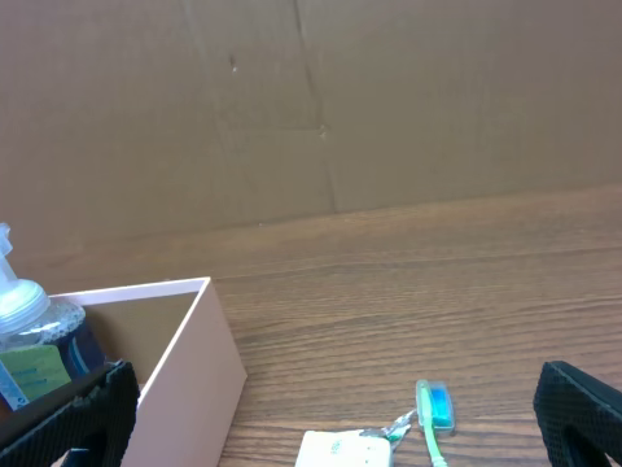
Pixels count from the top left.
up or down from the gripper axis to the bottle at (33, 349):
down
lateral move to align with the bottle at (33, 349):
8.4 inches to the left
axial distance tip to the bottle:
6.4 inches
